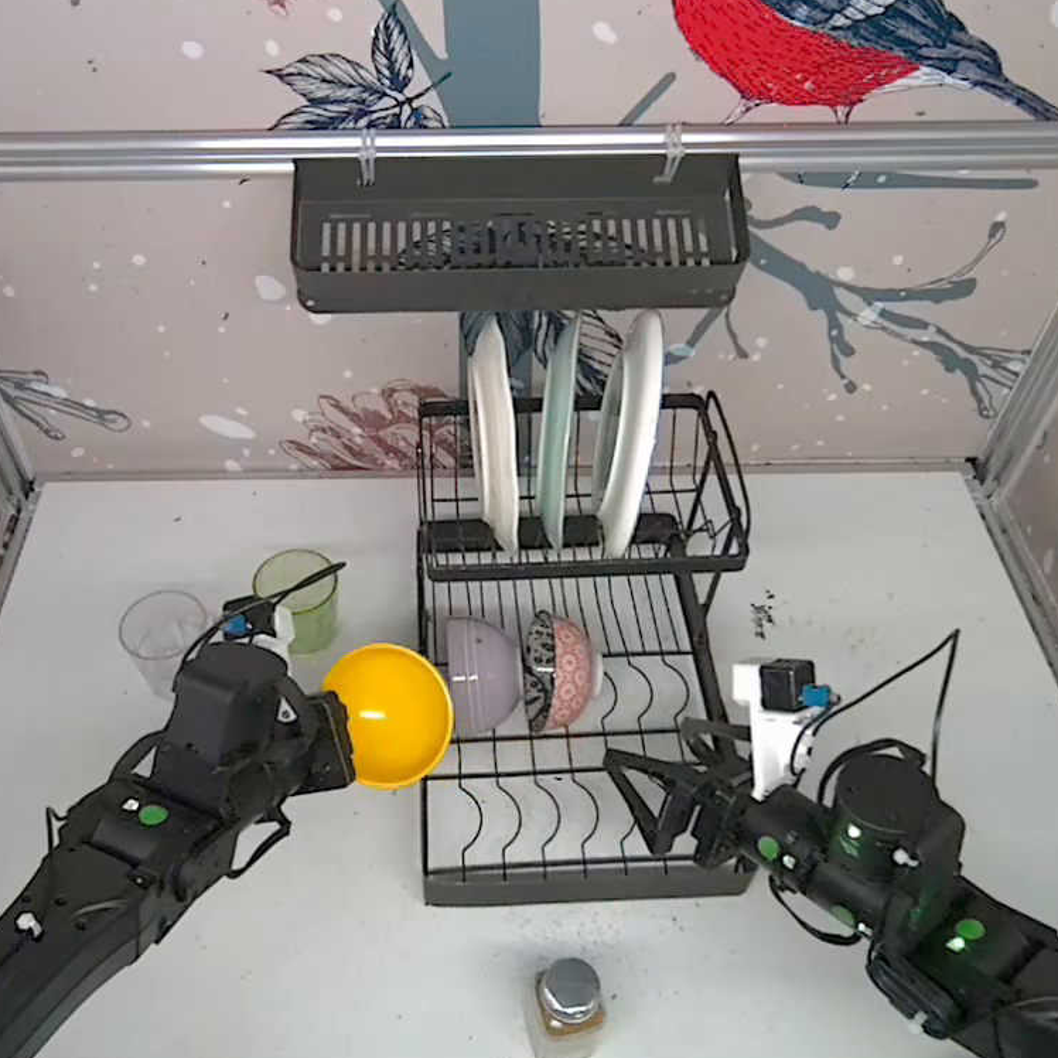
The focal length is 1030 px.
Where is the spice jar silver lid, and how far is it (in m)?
(569, 1019), 0.734 m
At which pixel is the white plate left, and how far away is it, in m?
(490, 406), 0.781 m
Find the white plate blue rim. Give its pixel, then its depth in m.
(630, 444), 0.770 m
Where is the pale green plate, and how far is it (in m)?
(559, 402), 0.777 m
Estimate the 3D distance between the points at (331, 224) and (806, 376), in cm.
57.6
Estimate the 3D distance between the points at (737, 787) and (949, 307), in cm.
69.6
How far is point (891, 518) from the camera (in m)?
1.20
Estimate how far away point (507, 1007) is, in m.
0.84
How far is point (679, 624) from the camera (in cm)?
106.2
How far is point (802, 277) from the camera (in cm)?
108.6
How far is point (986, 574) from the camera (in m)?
1.14
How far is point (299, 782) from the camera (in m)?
0.71
